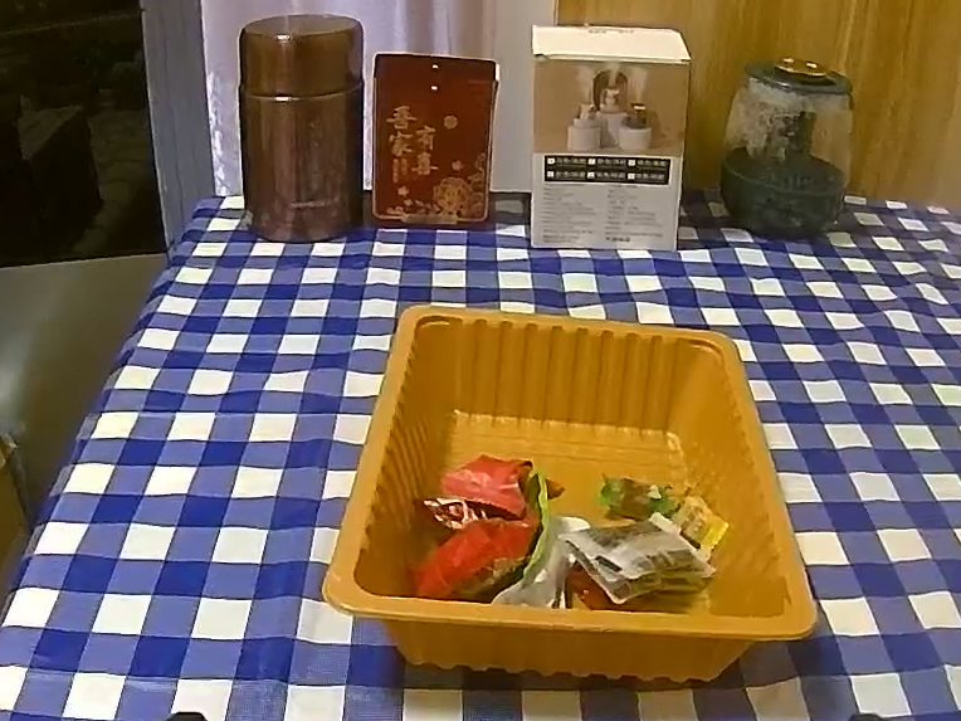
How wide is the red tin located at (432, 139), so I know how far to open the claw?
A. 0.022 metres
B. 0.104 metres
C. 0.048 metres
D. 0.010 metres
B.
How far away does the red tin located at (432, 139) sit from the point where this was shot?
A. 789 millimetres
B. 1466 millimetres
A.
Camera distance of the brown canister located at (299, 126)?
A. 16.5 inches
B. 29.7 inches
B.
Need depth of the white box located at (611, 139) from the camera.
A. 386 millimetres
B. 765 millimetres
B.
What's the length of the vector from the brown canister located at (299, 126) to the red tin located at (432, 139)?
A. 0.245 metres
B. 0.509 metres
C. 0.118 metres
C.
